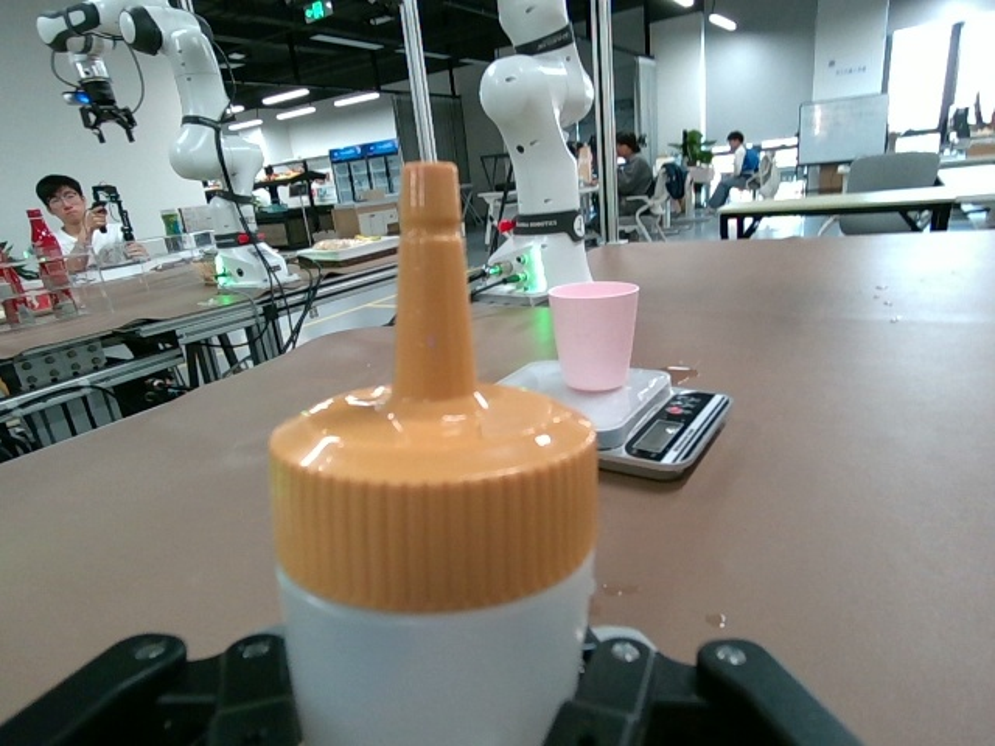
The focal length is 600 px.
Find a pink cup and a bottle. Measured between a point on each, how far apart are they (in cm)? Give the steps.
Pink cup: at (593, 311), depth ≈ 48.0 cm
Bottle: at (437, 493), depth ≈ 8.1 cm
Offset across the image ≈ 10.5 cm
Depth offset = 48.0 - 8.1 = 39.9 cm
Distance = sqrt(offset across the image^2 + depth offset^2) = sqrt(10.5^2 + 39.9^2) = 41.3 cm
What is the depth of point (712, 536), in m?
0.369
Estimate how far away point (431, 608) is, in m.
0.082
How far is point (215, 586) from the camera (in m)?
0.371
